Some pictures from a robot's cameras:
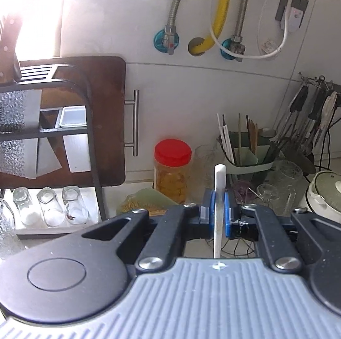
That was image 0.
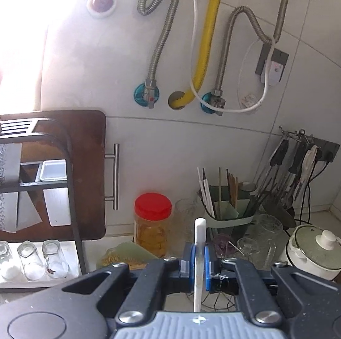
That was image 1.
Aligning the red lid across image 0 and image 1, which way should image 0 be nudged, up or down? down
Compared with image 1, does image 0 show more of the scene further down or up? down
